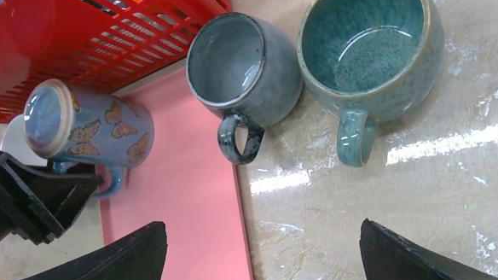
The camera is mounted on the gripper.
(1) If the teal glazed mug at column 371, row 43 swapped spots with whatever lies at the centre of the frame, would the centre item head left or right?
Solution: right
(2) In the camera's view, which way would the handle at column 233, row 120 need to slide to line up with the teal glazed mug: right or left?
Solution: right
(3) A horizontal line sweeps down the photo from the top edge. Which of the teal glazed mug or the handle does it touch first?
Solution: the teal glazed mug
(4) If a banner gradually covered the image from the bottom up, which of the teal glazed mug or the handle would be hidden first?
Solution: the handle
